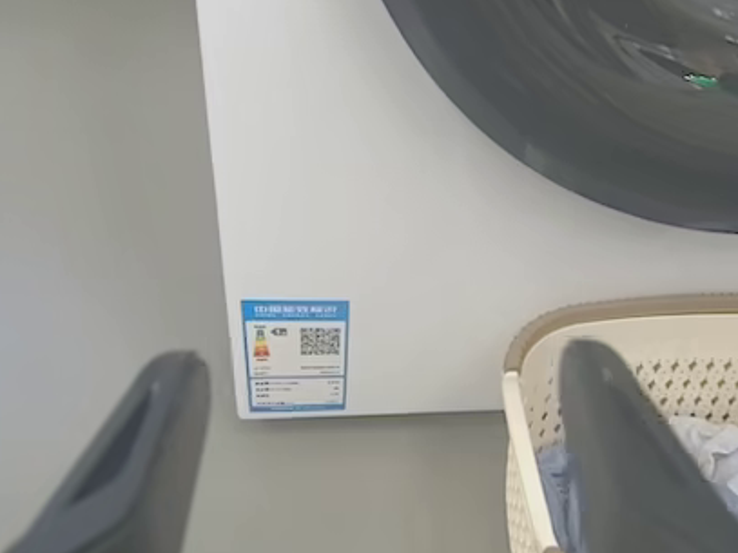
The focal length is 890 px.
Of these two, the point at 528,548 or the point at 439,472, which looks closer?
the point at 528,548

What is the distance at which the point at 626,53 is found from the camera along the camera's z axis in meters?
0.40

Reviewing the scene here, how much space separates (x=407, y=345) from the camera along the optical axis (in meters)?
0.56

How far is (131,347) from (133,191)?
0.552ft

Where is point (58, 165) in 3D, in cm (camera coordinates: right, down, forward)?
(-27.1, -9.7, 78.8)

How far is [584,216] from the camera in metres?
0.49

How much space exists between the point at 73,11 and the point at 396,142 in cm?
62.9

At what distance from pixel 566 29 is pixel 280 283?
0.716ft

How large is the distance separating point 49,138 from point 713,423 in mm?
604

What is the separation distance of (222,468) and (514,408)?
21.2cm

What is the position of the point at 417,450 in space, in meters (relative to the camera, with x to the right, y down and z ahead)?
(0.034, 0.116, 0.607)

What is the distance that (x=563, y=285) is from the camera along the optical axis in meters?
0.53

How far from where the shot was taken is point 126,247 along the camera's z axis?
725 mm

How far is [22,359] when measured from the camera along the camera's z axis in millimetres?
644

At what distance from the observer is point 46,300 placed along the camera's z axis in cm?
68.5

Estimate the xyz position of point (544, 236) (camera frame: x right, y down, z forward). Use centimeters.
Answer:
(10.1, -2.3, 50.4)

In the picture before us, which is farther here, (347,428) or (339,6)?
(347,428)

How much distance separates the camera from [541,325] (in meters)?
0.52

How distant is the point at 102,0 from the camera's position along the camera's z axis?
3.137 feet

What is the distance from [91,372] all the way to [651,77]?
430 millimetres
